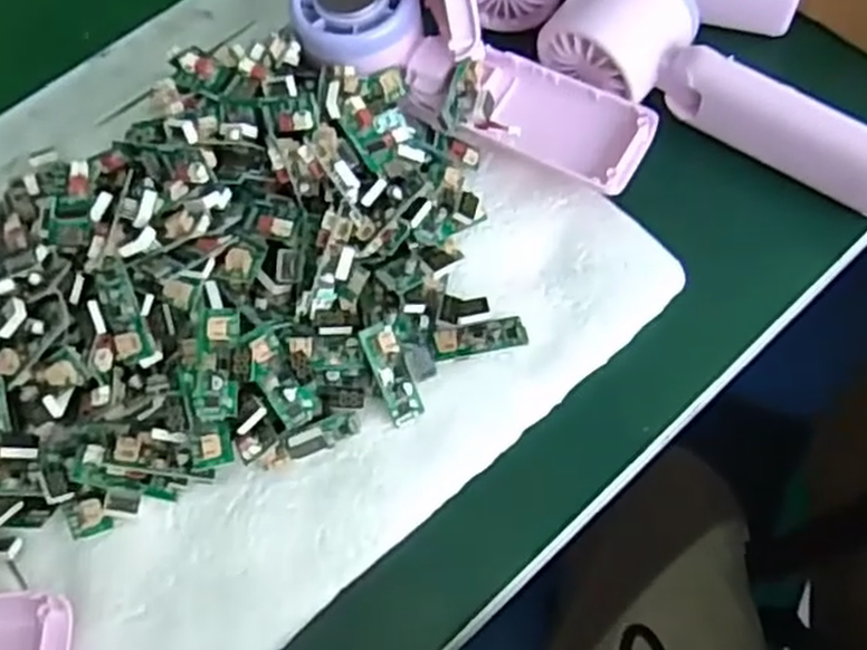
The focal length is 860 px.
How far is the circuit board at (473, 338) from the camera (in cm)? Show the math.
Edges: (430, 343), (526, 331)
Actual size ≈ 3.8 cm
Apparent size = √((526 − 430)² + (343 − 331)²) = 97 px
Depth = focal length × actual size / apparent size = 860 × 3.8 / 97 = 33.7 cm
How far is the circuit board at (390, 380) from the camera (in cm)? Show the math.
Edges: (373, 324), (409, 420)
Actual size ≈ 3.9 cm
Apparent size = √((409 − 373)² + (420 − 324)²) = 103 px
Depth = focal length × actual size / apparent size = 860 × 3.9 / 103 = 32.6 cm
